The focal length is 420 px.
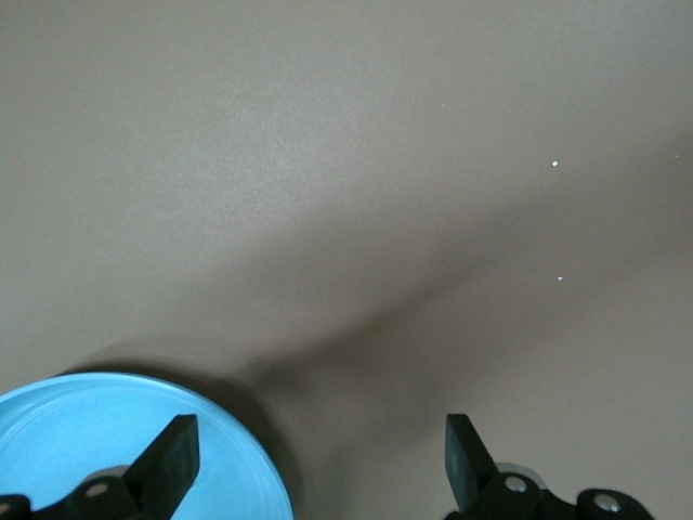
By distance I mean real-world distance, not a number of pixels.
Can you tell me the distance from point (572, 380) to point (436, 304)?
0.10 meters

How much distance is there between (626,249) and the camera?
255 millimetres

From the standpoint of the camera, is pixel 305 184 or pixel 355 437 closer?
pixel 305 184

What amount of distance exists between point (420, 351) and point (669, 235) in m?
0.17

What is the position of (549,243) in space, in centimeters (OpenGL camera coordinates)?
(12.0, 1.3, -25.0)

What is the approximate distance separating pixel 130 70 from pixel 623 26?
0.27 m

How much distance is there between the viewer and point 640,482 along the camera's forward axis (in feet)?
0.91

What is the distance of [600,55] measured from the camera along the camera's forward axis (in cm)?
23.8

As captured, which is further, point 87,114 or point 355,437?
point 355,437

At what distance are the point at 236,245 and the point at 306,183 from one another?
0.171 ft

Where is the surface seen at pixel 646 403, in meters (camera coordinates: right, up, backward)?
(0.194, -0.091, -0.271)

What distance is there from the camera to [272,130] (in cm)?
22.7

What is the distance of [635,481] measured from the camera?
278mm

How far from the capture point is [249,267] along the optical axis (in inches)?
9.28

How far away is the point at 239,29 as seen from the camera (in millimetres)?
218

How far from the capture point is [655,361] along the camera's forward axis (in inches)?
10.54

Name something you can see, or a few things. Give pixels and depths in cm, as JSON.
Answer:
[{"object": "blue plate", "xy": [65, 433], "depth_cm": 23.0}]
